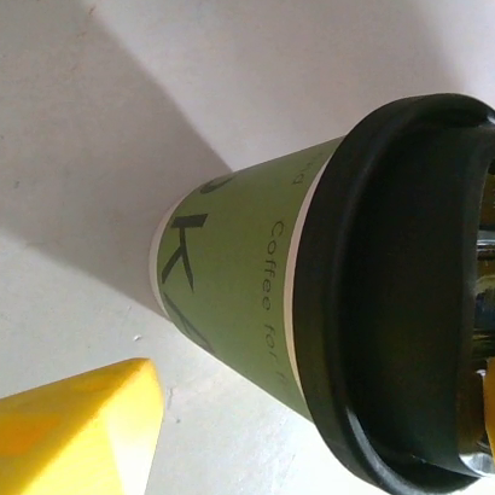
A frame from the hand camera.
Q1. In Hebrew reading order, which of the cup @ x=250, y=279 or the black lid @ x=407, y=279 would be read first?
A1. the black lid

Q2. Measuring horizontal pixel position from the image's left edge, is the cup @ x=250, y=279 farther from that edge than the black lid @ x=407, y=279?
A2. no

